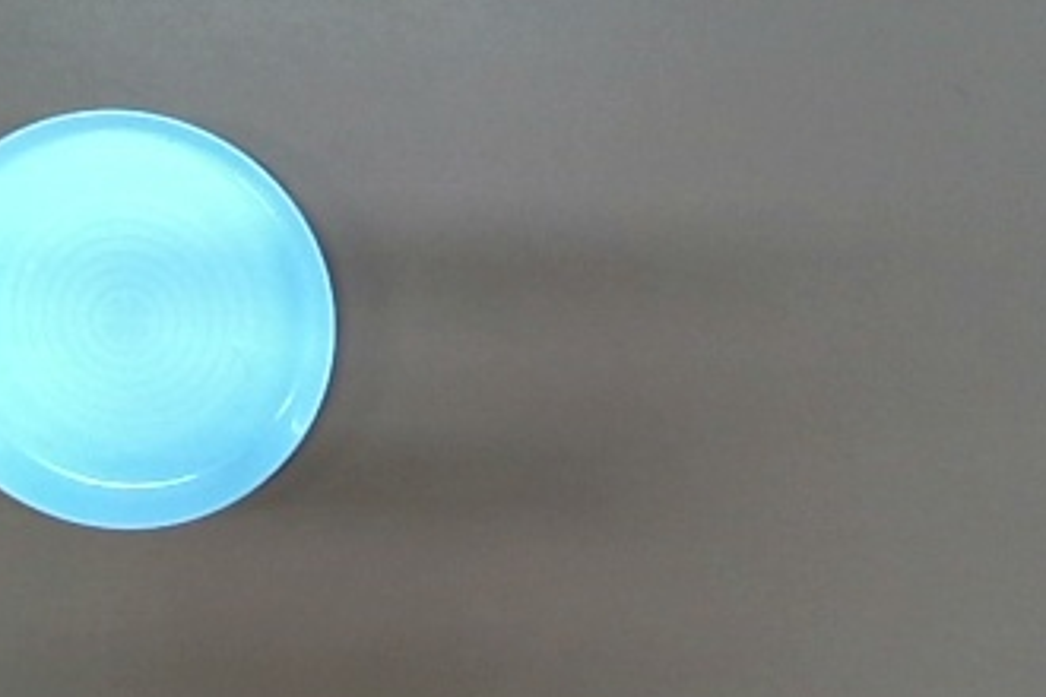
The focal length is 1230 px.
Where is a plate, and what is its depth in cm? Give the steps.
Position in the image: (118, 289)
Endpoints: (120, 112), (120, 527)
Span in pixels = 527 − 112 = 415 px
Actual span ≈ 18.4 cm
Distance = focal length × actual span ÷ span in pixels = 1230 × 18.4 ÷ 415 = 54.5 cm
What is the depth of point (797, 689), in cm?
59.9
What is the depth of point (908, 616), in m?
0.59
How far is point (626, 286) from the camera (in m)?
0.55
